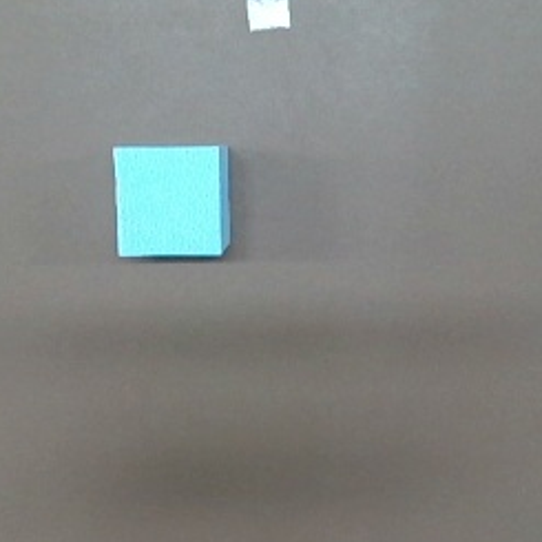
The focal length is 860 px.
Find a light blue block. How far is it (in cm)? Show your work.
Location: (171, 189)
Edges: (116, 201), (228, 201)
Apparent span = 228 - 116 = 112 px
True span ≈ 6.4 cm
Distance from the camera = focal length × true span / apparent span = 860 × 6.4 / 112 = 49.1 cm
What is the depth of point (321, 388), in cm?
56.4
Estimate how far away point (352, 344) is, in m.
0.555
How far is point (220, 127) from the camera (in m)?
0.525
